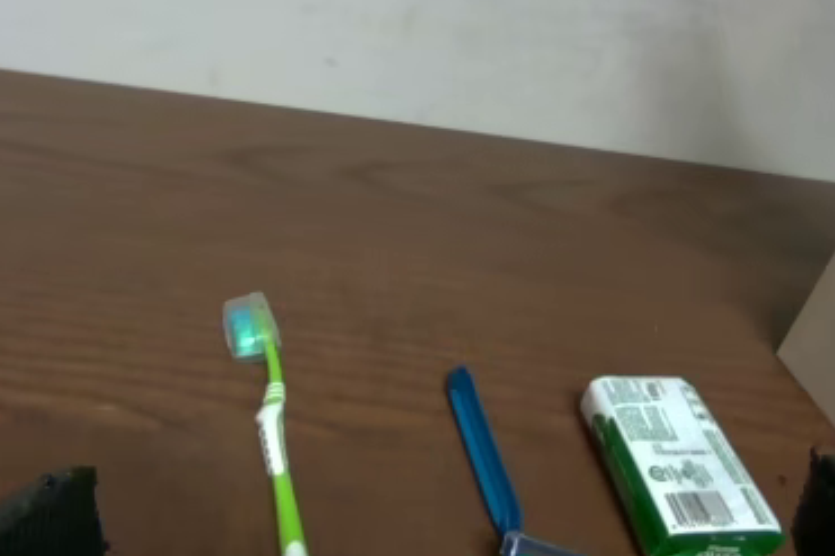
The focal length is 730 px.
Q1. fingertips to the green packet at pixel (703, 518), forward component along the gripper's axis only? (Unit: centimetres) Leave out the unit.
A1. 13.8

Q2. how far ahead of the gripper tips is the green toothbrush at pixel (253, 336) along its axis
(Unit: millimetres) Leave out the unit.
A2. 219

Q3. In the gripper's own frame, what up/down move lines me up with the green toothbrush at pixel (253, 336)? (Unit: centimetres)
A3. down: 12.0

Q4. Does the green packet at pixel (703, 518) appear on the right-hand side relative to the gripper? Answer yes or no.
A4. Yes.

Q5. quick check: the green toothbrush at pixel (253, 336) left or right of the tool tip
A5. left

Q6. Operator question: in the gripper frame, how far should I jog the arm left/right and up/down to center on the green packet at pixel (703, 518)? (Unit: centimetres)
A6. right: 10.6; down: 15.2

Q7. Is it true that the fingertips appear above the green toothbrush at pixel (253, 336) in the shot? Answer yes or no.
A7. No.

